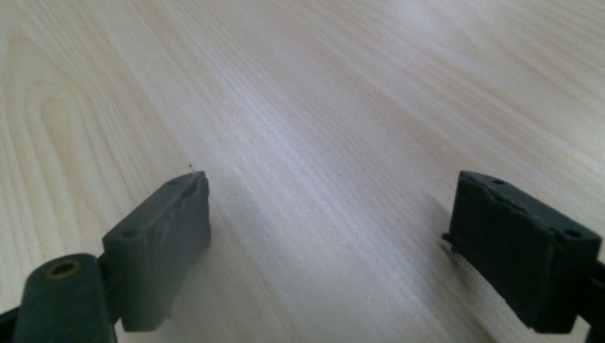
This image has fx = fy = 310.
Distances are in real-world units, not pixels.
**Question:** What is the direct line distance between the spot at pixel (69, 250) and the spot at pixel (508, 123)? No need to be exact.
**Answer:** Approximately 17 centimeters.

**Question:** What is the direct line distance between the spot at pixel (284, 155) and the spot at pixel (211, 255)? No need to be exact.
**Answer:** Approximately 4 centimeters.

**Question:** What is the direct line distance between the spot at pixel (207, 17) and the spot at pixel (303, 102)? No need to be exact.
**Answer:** Approximately 7 centimeters.

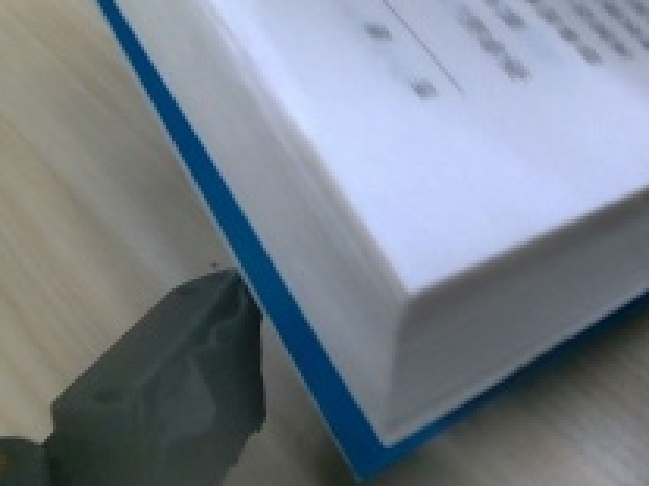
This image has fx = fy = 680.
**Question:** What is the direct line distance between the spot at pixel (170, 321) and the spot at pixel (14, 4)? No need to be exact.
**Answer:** Approximately 17 centimeters.

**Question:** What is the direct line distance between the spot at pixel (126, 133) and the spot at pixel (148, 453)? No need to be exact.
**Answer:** Approximately 12 centimeters.

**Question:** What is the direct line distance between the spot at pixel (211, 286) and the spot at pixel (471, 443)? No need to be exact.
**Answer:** Approximately 5 centimeters.

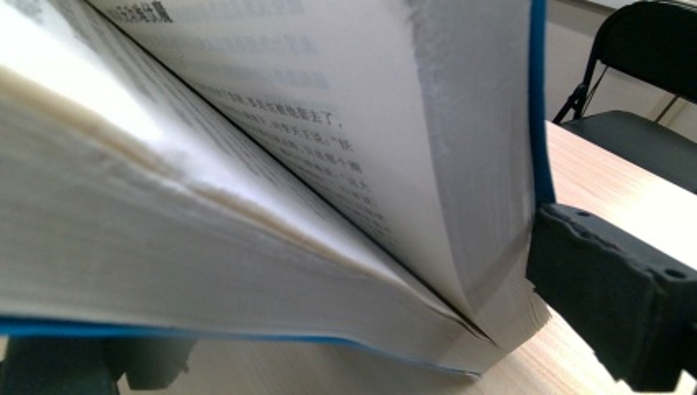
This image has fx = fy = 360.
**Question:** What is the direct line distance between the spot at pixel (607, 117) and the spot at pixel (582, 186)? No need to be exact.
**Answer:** Approximately 100 centimeters.

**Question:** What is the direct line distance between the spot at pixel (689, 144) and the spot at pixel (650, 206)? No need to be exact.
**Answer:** Approximately 103 centimeters.

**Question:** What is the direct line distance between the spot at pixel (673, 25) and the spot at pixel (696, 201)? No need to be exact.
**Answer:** Approximately 73 centimeters.

